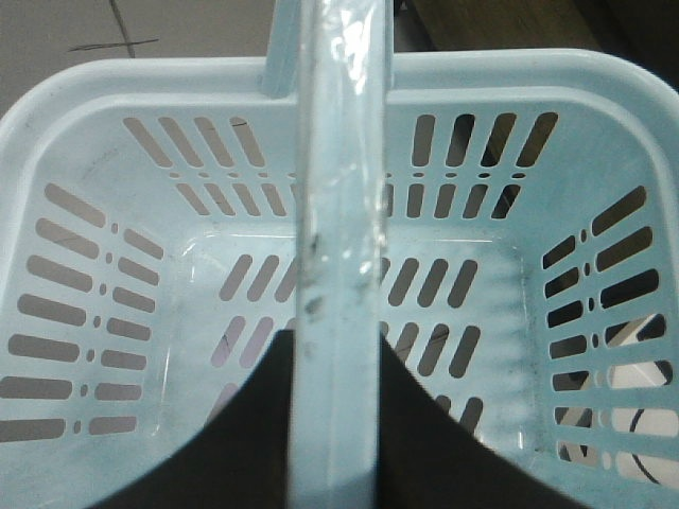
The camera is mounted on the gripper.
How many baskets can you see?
I can see one basket.
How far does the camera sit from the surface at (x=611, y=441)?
Approximately 22.8 centimeters.
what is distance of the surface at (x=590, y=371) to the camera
I'd estimate 24.6 centimeters.
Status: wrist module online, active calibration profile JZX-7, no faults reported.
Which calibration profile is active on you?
JZX-7
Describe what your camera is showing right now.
I'm looking down into an empty, pale blue plastic basket with rows of slots in its sides and bottom. Its handle passes close to my camera and looks blurry, and a dark shape shows at the bottom of the view. Some white items are partly visible beyond the right side.
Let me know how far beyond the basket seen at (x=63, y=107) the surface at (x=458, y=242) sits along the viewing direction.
10.2 centimeters more distance.
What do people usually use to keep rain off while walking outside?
An umbrella
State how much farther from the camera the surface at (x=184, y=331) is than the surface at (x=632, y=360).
Depth difference is 12.0 centimeters.
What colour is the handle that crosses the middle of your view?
Pale blue
